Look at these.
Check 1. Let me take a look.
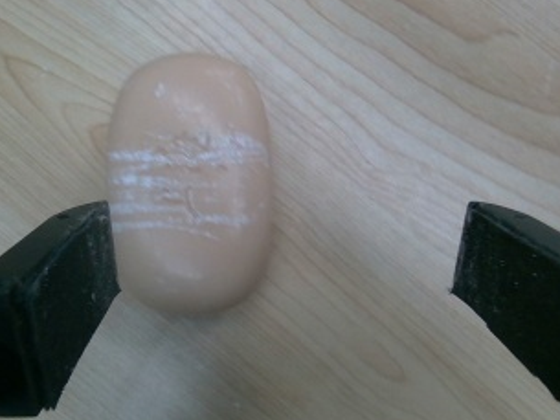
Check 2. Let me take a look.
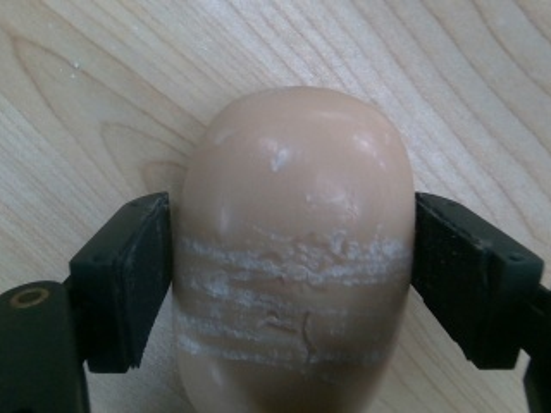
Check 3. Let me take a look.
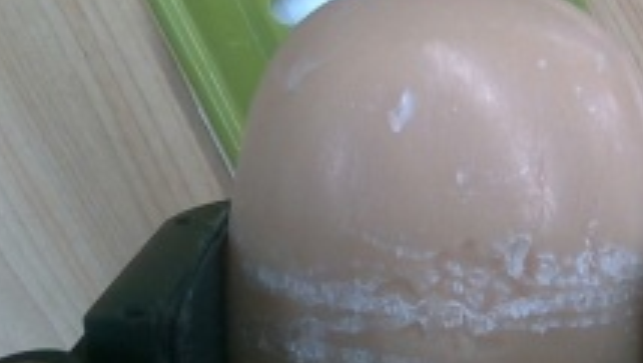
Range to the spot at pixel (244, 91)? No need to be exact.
~16 centimeters
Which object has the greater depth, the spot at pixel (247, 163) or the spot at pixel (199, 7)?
The spot at pixel (199, 7)
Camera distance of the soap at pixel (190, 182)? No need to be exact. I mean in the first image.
~13 centimeters
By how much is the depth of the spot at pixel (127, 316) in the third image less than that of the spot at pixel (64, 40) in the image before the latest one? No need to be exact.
3 centimeters
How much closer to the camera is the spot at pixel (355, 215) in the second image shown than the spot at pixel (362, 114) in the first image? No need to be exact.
8 centimeters
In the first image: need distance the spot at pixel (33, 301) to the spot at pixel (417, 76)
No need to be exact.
~15 centimeters
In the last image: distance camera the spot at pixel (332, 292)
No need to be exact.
~7 centimeters
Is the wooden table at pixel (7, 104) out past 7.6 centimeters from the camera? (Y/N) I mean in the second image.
Y
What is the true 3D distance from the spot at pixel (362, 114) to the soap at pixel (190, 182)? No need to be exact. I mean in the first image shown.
~7 centimeters
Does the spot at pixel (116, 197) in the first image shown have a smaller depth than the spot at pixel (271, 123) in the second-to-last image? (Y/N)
N
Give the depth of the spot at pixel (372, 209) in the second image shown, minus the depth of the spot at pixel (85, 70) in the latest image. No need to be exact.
-12 centimeters
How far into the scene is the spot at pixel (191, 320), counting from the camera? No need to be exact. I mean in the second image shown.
~8 centimeters
